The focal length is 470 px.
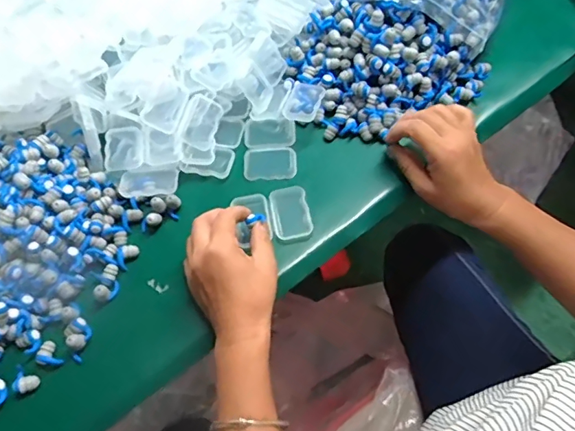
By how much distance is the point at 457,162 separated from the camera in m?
0.426

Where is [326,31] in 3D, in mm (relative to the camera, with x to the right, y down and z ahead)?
(43, -204, 519)

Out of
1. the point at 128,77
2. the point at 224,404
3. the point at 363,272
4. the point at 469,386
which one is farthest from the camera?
the point at 363,272

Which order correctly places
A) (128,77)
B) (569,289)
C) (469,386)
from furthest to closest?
(469,386) → (128,77) → (569,289)

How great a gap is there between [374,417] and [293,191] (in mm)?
319

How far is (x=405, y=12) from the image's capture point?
49.5cm

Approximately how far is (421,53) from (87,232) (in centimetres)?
39.1

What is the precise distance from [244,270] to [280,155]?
0.158 m

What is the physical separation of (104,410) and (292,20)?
0.447 m

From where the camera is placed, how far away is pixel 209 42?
20.23 inches

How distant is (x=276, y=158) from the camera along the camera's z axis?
0.498m

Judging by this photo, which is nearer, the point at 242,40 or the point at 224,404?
the point at 224,404

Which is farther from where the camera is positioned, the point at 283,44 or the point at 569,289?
the point at 283,44

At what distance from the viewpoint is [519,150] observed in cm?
104.5

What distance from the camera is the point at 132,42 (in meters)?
0.524

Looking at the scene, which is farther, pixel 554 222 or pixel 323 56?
pixel 323 56

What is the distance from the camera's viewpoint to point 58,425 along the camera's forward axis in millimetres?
410

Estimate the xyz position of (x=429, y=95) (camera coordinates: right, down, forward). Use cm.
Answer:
(15.5, -13.2, 51.2)

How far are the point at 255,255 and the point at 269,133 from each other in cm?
17.8

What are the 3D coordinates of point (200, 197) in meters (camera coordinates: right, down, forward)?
(-0.091, -0.018, 0.491)

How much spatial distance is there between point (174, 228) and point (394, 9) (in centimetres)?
32.7

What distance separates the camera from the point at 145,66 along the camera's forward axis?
0.490m

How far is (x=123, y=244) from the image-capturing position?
1.519 feet
